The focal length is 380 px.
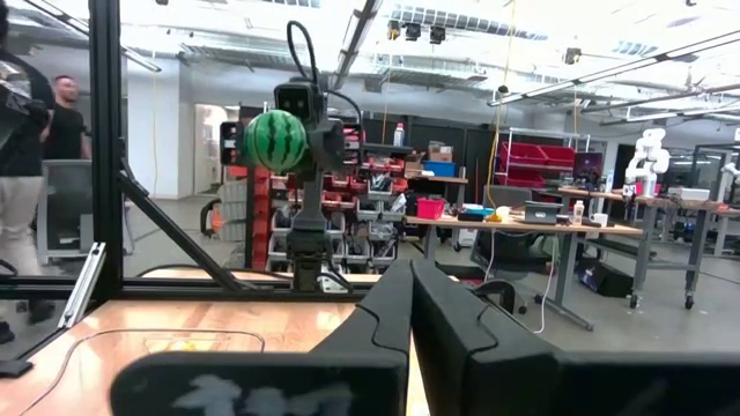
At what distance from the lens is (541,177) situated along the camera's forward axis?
16.111ft

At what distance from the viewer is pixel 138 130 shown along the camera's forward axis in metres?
5.133

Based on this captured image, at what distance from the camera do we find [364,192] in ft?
8.122

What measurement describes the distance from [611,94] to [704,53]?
1.030 m

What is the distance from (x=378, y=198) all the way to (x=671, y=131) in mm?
5293

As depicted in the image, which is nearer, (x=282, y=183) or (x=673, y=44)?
(x=282, y=183)

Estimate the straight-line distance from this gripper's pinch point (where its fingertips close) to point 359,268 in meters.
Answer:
2.480

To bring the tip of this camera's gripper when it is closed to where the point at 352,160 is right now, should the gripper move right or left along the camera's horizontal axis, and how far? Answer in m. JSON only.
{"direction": "left", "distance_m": 0.037}

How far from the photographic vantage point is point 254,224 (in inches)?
105.68

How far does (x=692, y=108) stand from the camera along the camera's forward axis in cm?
520.2

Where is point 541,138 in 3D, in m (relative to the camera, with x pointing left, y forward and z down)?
(-2.461, 5.409, -1.050)

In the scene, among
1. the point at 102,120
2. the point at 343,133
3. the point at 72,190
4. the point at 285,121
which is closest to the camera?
the point at 285,121

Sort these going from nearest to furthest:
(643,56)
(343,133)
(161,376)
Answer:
(161,376), (343,133), (643,56)

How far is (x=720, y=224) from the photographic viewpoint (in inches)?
197.21

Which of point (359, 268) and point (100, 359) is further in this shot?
point (359, 268)

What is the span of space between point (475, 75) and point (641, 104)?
242.5 centimetres

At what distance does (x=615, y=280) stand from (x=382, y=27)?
12.275 ft

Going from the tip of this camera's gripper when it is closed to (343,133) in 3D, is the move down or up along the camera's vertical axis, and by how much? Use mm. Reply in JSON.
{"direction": "up", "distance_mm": 115}

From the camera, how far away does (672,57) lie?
14.291 ft

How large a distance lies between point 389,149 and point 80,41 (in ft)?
14.559

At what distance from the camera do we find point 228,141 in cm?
47.4

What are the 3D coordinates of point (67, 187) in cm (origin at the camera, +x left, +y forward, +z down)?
(205.3, 250.0, -15.3)

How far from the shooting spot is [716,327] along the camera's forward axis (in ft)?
10.417

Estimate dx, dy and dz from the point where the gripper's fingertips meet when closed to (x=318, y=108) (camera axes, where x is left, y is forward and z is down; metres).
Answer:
(0.083, 0.396, -0.157)

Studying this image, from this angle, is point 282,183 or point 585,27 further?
point 585,27

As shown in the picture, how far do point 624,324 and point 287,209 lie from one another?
290.4 centimetres

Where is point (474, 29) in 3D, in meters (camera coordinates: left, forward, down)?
(-1.142, 4.145, -2.015)
